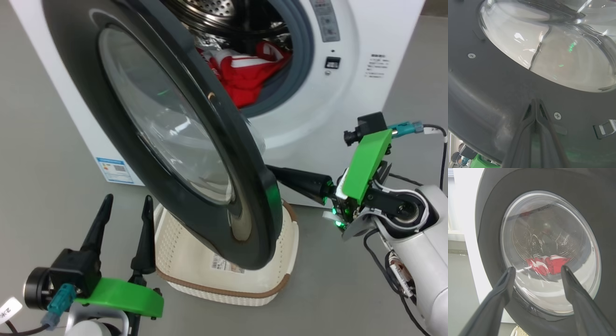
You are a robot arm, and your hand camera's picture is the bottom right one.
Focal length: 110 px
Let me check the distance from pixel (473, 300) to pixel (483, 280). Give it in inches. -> 14.3 inches
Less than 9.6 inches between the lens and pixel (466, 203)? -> no
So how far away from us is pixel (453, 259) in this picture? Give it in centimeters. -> 120.9 centimeters
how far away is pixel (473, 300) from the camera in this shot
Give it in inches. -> 29.0 inches
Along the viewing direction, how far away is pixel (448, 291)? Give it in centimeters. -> 81.0 centimeters
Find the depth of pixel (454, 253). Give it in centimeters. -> 129.9 centimeters
